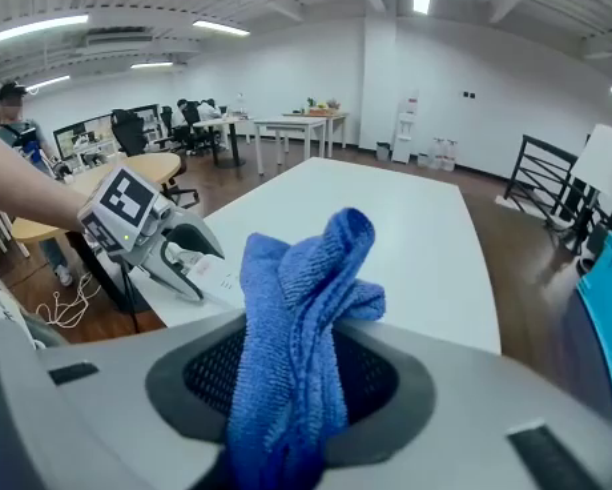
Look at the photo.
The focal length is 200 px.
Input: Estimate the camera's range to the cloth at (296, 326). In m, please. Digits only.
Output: 0.09
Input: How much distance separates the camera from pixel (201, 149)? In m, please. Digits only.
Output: 3.86
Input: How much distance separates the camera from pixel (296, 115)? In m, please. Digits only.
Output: 3.12
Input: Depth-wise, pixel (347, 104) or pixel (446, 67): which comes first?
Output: pixel (446, 67)
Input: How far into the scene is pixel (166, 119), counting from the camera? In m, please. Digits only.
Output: 3.18
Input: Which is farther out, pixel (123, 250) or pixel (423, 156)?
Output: pixel (423, 156)
